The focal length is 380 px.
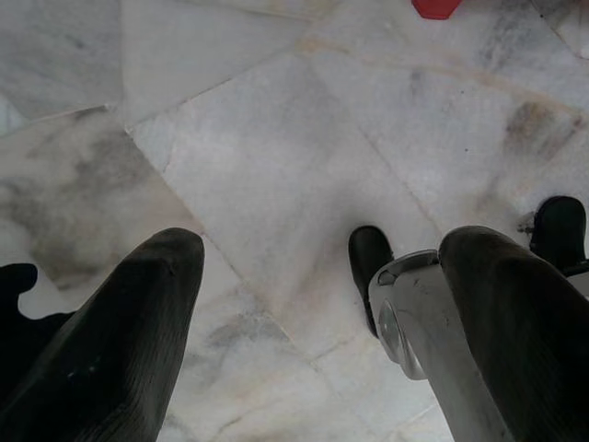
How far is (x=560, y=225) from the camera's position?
0.567 meters

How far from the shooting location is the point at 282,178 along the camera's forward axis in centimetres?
62.8

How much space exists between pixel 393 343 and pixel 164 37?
0.593 m

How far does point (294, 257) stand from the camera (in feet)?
2.093

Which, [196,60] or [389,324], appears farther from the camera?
[196,60]

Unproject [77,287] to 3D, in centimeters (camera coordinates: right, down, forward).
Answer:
(-41.0, 12.5, 69.4)

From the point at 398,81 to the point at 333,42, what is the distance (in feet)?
0.399

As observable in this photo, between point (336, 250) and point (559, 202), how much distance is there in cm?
35.4

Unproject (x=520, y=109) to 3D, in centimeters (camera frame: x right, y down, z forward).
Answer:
(34.7, -17.4, 58.2)

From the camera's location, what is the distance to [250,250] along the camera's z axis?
0.645 meters

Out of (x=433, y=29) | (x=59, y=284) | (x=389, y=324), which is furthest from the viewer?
(x=59, y=284)

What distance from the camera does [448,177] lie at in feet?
1.973

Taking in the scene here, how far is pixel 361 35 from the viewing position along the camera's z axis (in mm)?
594

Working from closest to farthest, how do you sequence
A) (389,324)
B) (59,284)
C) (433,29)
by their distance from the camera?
1. (389,324)
2. (433,29)
3. (59,284)

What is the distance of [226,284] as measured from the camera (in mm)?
656

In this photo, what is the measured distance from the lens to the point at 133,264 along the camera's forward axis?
7.3 centimetres

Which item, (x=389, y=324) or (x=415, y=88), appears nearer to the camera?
(x=389, y=324)

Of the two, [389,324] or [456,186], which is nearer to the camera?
[389,324]

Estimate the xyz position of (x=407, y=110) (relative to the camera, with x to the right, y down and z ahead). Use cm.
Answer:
(17.4, -17.6, 59.8)

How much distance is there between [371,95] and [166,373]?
0.594m

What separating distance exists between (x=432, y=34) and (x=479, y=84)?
108mm

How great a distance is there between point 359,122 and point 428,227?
0.204 meters

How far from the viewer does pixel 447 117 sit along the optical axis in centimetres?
59.3
